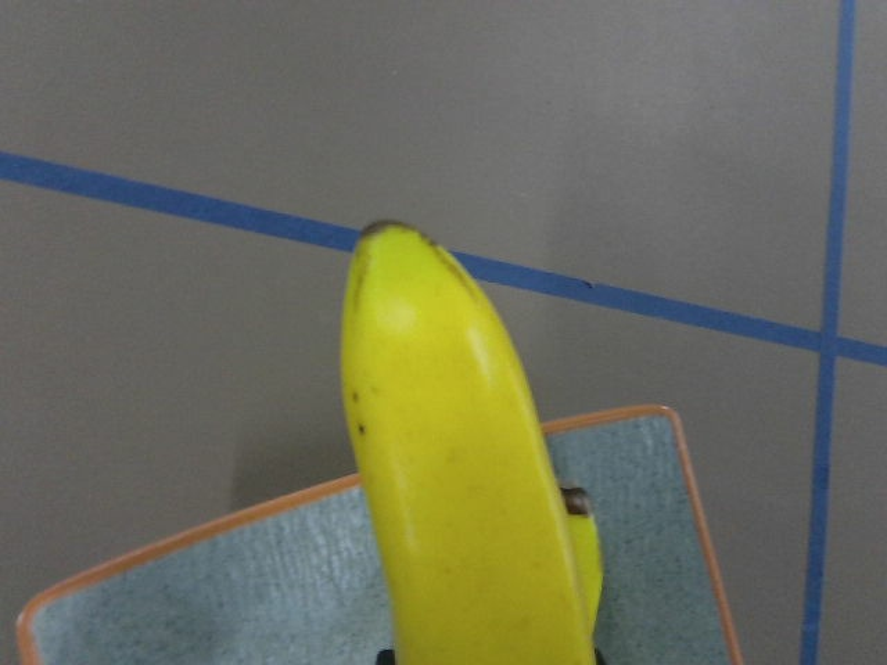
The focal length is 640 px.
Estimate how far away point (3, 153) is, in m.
0.23
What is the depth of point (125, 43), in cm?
24.3
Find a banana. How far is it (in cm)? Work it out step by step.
Location: (458, 477)
Opposite edges: (359, 469), (541, 431)
Span in pixels = sqrt((541 - 359)^2 + (469 - 431)^2) = 186 px
Actual span ≈ 4.0 cm
Distance = focal length * actual span / span in pixels = 640 * 4.0 / 186 = 13.8 cm
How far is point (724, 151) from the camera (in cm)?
30.6
